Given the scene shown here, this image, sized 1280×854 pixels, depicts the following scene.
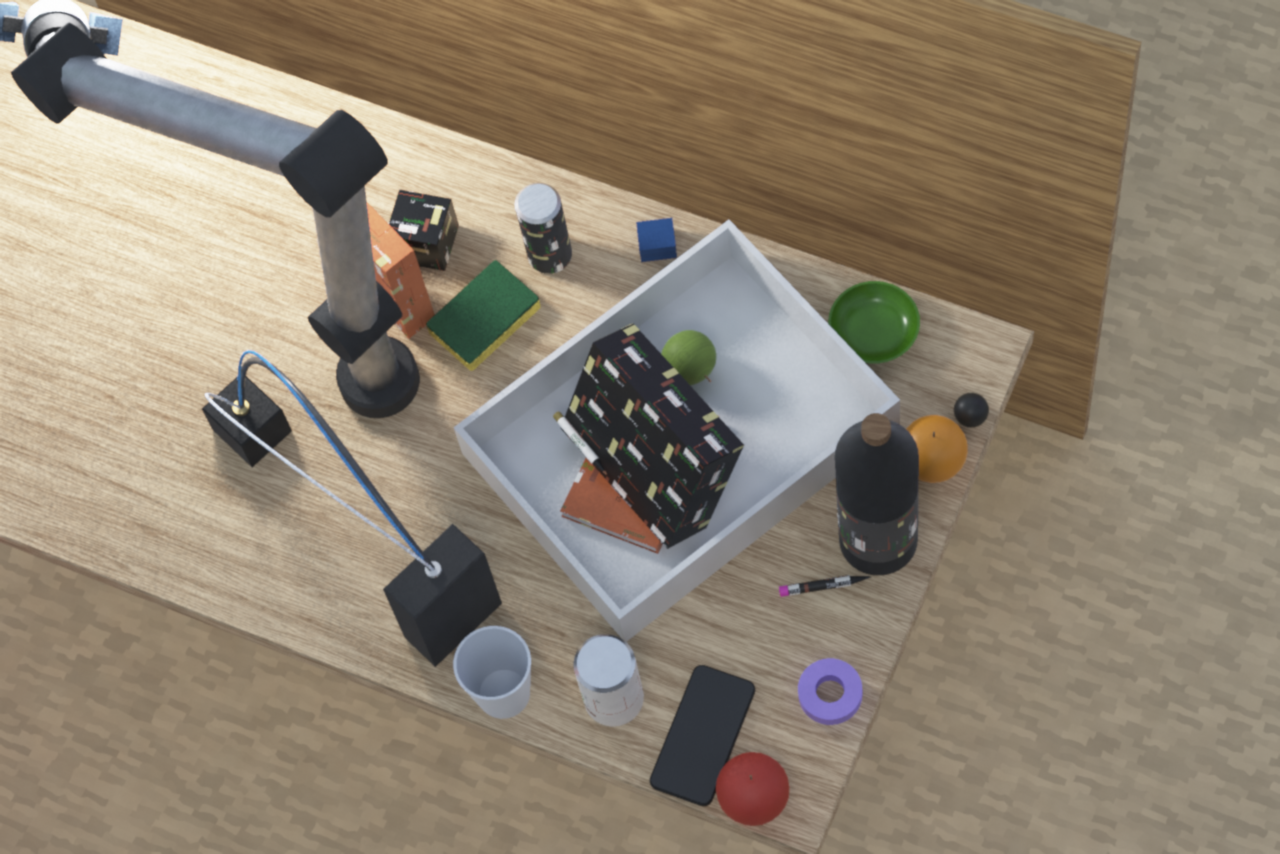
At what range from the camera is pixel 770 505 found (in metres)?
3.293

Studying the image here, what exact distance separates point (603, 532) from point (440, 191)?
0.487 metres

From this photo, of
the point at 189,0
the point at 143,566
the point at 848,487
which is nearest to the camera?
the point at 848,487

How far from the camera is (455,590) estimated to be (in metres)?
3.206

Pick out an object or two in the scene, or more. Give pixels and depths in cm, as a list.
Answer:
- box [652, 435]: 325.9 cm
- can [543, 228]: 339.5 cm

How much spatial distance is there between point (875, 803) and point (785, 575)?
2.955ft

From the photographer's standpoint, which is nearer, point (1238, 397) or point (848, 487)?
point (848, 487)

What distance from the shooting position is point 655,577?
333.5cm

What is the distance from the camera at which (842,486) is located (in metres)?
3.135

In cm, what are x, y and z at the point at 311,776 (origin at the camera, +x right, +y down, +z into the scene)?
(-46.4, 49.4, 422.0)

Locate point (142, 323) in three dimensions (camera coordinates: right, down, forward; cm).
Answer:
(-58.6, -12.2, 352.0)

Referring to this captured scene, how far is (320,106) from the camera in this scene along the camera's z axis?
142.54 inches

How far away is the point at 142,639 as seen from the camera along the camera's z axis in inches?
170.26

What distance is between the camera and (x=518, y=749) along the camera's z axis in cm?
421.1

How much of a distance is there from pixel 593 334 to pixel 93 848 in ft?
4.216

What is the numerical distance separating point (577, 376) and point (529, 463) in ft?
0.394

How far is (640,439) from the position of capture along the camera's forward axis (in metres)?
3.279
